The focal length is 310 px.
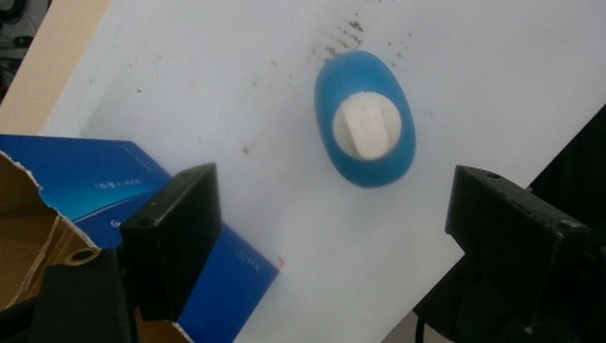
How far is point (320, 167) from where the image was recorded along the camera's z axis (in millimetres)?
346

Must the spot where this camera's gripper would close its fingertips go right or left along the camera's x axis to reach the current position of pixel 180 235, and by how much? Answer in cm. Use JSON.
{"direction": "left", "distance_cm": 4.1}

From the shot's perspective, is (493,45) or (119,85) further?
(119,85)

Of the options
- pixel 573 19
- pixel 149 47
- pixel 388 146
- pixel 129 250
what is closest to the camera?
pixel 129 250

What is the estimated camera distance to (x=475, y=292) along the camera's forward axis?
40.3 centimetres

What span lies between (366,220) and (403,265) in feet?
0.207

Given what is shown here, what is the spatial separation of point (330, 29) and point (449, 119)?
156 mm

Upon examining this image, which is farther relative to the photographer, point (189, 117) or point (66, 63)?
point (66, 63)

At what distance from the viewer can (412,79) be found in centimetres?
31.9

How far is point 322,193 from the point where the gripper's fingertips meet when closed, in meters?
0.236

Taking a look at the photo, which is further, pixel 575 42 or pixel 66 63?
pixel 66 63

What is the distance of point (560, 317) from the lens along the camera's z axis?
6.9 cm

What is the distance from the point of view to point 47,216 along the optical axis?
33.0cm

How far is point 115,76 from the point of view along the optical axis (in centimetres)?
38.4

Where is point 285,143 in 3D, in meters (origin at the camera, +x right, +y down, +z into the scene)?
(-0.020, -0.032, 0.351)

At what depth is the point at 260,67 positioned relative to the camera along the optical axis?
0.348 meters

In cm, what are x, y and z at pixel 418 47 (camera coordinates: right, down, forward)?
(11.7, -12.7, 31.5)

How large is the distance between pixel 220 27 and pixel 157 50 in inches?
3.32

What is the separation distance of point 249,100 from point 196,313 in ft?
0.734

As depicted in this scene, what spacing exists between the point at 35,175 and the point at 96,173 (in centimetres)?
5.5

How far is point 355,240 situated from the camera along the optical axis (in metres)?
0.347

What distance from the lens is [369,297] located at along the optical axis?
35.0 cm

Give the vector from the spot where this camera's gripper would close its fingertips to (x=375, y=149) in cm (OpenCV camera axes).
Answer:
(2.3, -1.8, 2.9)

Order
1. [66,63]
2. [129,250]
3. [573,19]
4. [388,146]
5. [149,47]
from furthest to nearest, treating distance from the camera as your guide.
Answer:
[66,63] → [149,47] → [573,19] → [388,146] → [129,250]

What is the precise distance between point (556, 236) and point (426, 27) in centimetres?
30.4

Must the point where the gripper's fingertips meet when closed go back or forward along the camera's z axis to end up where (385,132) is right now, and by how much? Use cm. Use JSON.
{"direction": "forward", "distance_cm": 2.9}

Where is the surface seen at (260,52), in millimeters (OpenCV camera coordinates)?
(-47, -134, 346)
